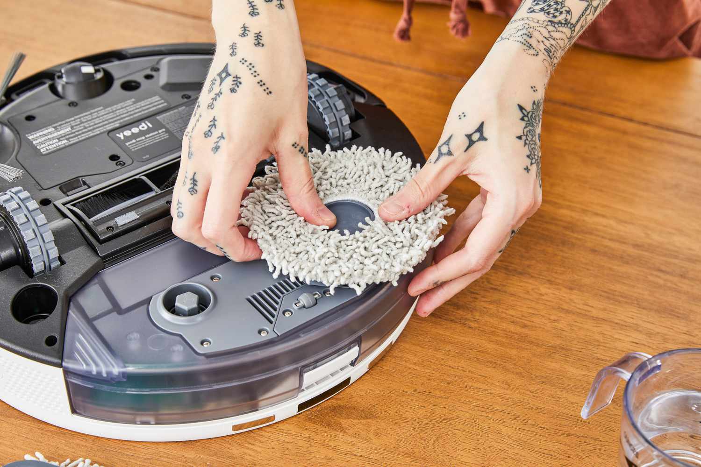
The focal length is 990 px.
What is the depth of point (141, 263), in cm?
72.0
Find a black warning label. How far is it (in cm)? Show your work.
Pixel: (92, 124)
Edge pixels: (33, 144), (163, 100)
Size in the image = √((163 − 33)² + (144 − 100)²) = 137 px
Physical size ≈ 11.5 cm
Depth = focal length × physical size / size in the image = 990 × 11.5 / 137 = 83.1 cm
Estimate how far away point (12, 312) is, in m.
0.681
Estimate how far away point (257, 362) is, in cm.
66.8
